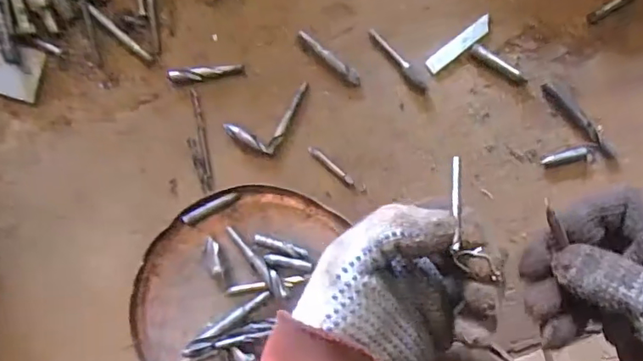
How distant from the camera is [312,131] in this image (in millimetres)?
441

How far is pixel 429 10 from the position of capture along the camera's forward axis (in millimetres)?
432

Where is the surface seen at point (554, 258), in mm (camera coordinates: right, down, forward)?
(143, 48, 314)

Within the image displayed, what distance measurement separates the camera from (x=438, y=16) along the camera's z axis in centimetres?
43.1

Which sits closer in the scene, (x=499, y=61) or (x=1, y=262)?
(x=499, y=61)

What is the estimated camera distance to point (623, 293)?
0.282m

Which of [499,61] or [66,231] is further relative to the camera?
[66,231]

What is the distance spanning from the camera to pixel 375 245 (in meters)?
0.279

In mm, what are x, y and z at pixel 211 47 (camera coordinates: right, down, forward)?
(-86, -107, 449)

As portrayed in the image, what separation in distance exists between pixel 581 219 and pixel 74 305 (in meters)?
0.398

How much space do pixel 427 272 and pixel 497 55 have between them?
0.679ft

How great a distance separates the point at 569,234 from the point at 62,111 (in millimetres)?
394

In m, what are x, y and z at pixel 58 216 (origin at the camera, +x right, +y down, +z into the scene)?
(-0.211, 0.030, 0.462)

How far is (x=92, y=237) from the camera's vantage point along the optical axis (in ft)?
1.502

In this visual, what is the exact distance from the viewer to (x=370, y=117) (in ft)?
1.438

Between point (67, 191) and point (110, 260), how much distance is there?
0.067 metres

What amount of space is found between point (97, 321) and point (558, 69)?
43.0 centimetres

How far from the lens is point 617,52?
423 mm

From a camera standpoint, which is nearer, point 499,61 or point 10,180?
point 499,61

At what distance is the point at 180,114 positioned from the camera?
0.450m
